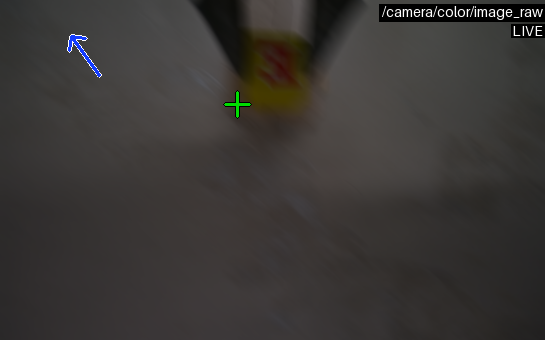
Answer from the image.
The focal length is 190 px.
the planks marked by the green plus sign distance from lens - 4.3 inches
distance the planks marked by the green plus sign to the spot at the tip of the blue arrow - 6.1 inches
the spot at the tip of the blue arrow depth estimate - 5.8 inches
